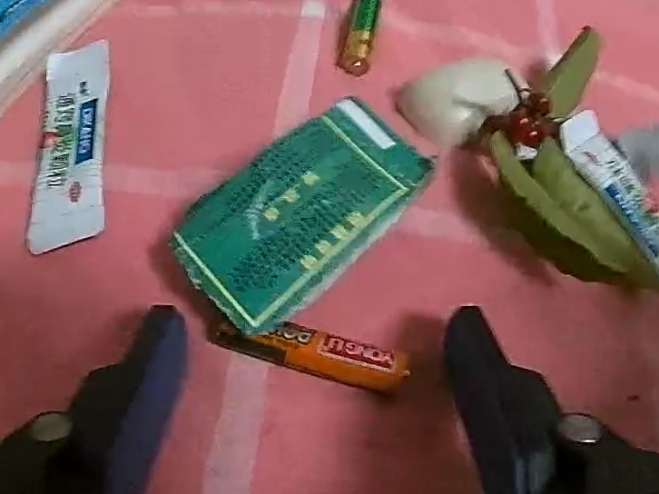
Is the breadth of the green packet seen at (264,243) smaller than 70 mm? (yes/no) Yes
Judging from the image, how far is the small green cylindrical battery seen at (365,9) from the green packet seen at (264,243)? Around 121 mm
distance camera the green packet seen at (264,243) Around 114 mm
